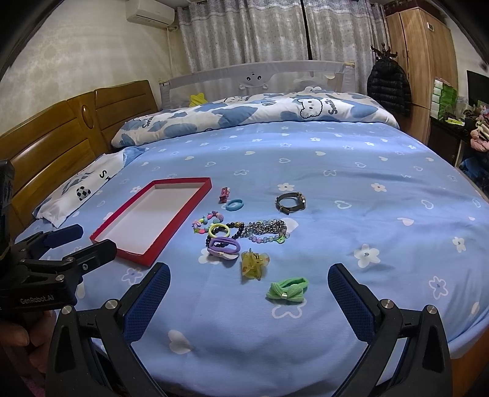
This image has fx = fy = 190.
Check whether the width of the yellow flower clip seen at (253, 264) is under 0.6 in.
Nope
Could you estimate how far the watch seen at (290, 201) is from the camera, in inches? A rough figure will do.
15 in
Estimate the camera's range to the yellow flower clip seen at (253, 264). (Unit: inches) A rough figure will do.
10 in
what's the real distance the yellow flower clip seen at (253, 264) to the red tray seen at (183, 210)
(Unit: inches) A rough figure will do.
8 in
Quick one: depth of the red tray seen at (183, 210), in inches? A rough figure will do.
14 in
